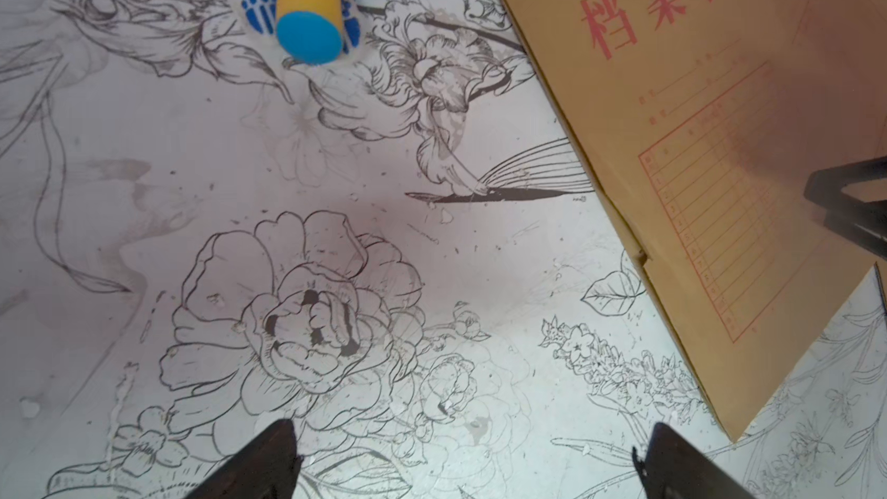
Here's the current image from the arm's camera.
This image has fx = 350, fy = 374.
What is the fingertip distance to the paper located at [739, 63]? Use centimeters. Close to 33.1 cm.
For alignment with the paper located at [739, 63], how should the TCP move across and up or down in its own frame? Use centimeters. You'd move 20.9 cm right and 8.0 cm up.
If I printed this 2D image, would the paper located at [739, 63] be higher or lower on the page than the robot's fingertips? The paper located at [739, 63] is higher in the 2D image.
